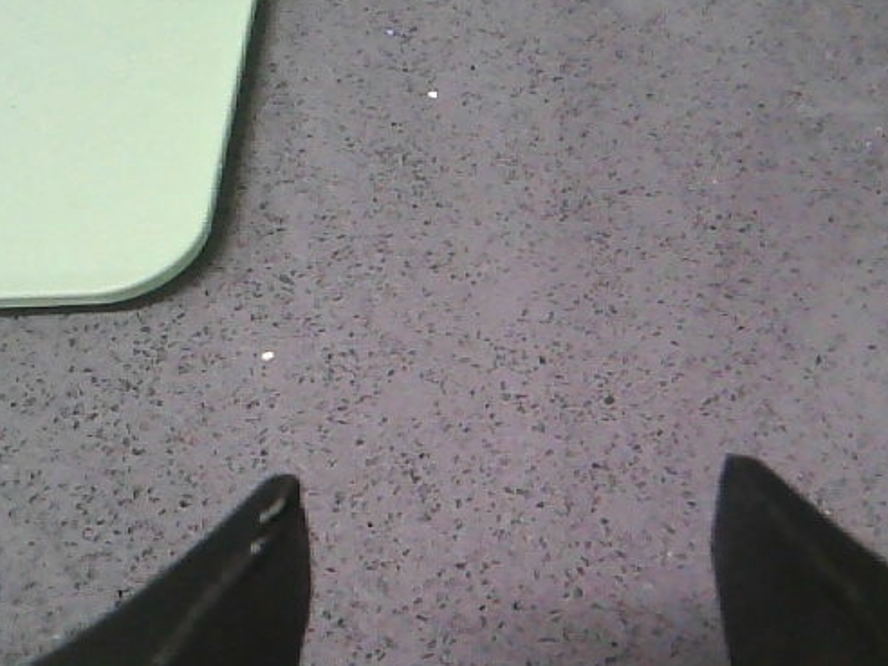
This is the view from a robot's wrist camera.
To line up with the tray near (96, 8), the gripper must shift left.
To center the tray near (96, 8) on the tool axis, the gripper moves 0.197 metres to the left and 0.047 metres up.
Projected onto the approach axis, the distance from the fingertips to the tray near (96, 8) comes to 0.339 metres.
